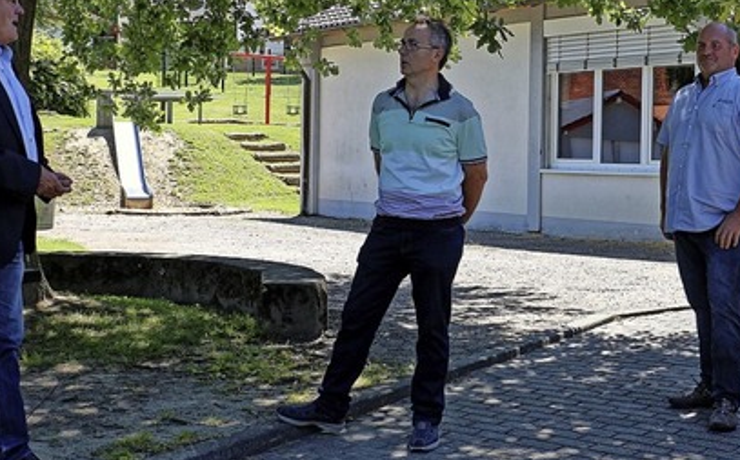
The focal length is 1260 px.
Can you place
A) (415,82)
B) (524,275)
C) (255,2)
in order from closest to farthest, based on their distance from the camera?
(415,82)
(255,2)
(524,275)

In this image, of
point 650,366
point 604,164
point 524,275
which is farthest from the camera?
point 604,164

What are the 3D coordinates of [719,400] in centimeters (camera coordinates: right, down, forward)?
(178, 87, 640)

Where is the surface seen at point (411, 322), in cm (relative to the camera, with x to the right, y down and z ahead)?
(33, 74, 1004)

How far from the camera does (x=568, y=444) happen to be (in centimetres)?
614

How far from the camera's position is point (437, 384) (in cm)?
609

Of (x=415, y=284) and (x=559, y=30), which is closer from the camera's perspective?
(x=415, y=284)

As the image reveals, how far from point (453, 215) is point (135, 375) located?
251cm

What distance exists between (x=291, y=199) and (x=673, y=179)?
21.9m

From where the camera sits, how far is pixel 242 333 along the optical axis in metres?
8.87

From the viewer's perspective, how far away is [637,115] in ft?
62.0

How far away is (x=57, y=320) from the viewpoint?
9240mm

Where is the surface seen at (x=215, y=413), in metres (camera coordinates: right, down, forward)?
(-0.79, 0.94, 6.54)

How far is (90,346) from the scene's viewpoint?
27.5 feet

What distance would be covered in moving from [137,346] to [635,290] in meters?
6.00

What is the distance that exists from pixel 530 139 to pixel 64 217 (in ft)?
28.5

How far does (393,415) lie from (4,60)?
9.55ft

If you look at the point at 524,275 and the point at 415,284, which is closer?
the point at 415,284

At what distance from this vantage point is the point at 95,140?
29605 millimetres

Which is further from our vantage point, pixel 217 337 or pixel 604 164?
pixel 604 164

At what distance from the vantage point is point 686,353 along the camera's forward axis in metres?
8.70

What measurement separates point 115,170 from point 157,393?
21713mm

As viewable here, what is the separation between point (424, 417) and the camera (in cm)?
608
